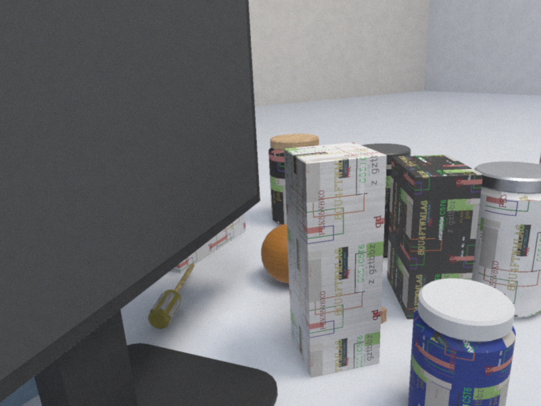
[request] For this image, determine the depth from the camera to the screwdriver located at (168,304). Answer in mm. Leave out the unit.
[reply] 465
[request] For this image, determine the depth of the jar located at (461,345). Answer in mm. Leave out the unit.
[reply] 273
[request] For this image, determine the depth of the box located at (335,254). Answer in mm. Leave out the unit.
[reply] 345
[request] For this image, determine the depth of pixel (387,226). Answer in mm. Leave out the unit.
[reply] 578
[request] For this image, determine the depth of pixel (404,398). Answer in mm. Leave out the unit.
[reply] 349
